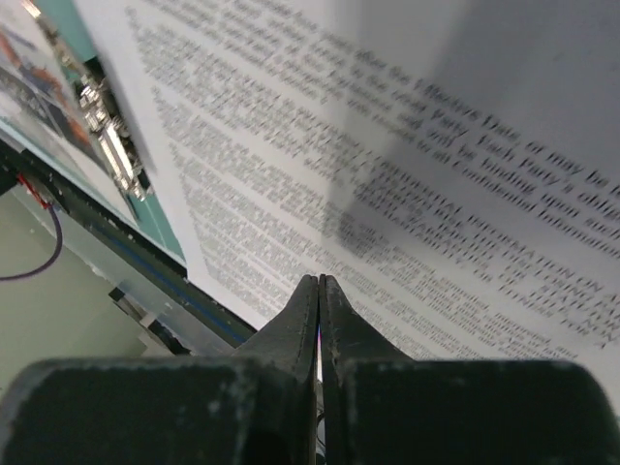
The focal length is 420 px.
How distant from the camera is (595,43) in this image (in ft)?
0.210

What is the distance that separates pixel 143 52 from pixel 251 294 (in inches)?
6.49

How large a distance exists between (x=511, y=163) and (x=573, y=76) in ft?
0.074

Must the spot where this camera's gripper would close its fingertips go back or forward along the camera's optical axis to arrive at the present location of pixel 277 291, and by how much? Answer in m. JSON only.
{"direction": "forward", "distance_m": 0.087}

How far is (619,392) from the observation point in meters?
0.121

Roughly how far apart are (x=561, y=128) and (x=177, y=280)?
0.391m

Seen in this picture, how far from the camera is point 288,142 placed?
0.132m

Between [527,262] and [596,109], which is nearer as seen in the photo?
[596,109]

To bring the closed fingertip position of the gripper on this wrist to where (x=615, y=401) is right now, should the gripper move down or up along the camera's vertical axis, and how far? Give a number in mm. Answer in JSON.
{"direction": "down", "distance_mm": 35}

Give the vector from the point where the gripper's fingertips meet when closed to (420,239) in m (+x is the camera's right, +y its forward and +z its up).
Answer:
(0.030, -0.024, 0.016)

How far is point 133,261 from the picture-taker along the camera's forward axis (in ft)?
1.604

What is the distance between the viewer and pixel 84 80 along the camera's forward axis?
17.2 cm

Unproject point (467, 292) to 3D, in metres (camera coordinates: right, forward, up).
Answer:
(0.050, 0.130, -0.019)

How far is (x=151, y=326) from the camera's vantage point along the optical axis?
0.884 m

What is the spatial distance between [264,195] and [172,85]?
0.051 meters

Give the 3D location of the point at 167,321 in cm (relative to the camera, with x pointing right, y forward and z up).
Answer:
(-25.8, 75.8, -16.0)

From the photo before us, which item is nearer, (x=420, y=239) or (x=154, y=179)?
(x=420, y=239)

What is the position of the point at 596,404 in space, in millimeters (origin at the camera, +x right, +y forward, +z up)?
(22, 31, -13)

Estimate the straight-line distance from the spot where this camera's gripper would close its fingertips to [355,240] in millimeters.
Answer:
19

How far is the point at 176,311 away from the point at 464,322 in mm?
499

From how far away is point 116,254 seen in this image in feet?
1.757

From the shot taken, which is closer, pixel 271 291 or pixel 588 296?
pixel 588 296

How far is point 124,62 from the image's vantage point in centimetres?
15.9

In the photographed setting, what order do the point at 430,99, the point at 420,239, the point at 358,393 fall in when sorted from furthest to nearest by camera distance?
the point at 420,239, the point at 430,99, the point at 358,393

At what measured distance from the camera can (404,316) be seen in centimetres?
16.6

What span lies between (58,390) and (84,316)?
1.802m

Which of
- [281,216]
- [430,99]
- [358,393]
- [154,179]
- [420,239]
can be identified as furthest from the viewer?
[154,179]
